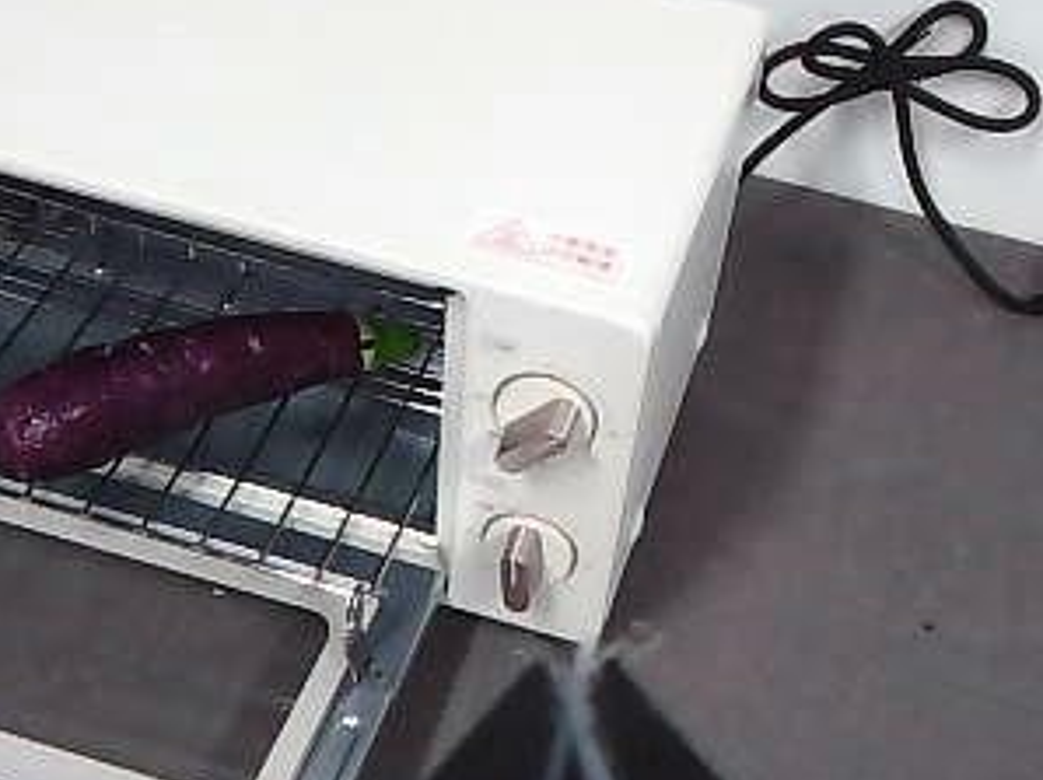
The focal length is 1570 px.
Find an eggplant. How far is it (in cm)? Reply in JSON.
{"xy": [71, 417], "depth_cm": 57.2}
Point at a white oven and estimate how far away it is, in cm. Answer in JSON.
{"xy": [78, 96], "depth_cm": 56.2}
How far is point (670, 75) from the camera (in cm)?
60.9
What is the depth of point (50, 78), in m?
0.57
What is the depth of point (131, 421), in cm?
58.4
